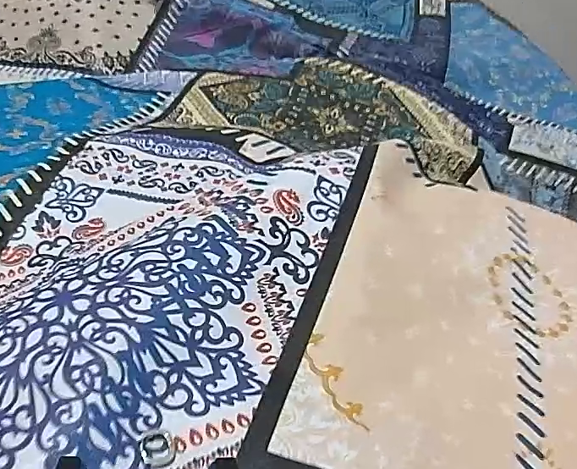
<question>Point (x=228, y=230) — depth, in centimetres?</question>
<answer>Approx. 19.9 centimeters.</answer>
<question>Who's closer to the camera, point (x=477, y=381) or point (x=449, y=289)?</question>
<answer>Point (x=477, y=381).</answer>
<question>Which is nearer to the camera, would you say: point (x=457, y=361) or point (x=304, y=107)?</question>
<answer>Point (x=457, y=361).</answer>
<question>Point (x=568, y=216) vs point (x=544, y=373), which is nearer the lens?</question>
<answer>Point (x=544, y=373).</answer>
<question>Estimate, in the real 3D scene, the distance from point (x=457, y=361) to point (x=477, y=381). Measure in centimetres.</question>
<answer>Approx. 1.2 centimeters.</answer>
